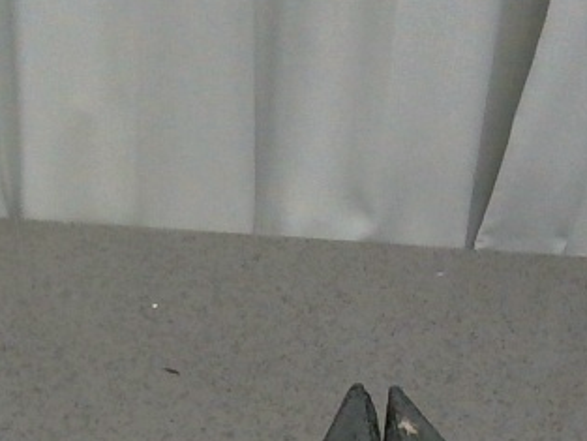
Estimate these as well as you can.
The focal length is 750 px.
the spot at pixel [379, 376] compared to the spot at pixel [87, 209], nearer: the spot at pixel [379, 376]
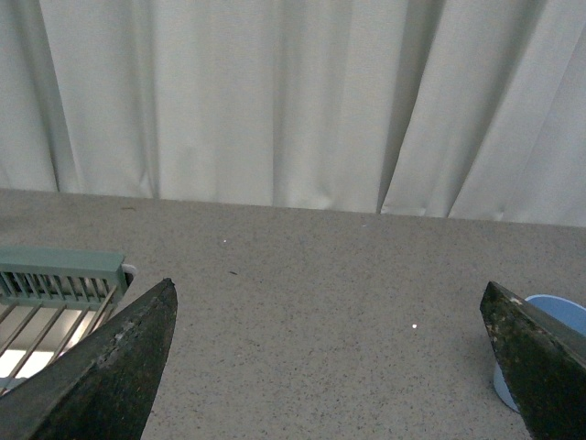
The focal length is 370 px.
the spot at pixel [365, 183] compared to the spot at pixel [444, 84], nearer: the spot at pixel [444, 84]
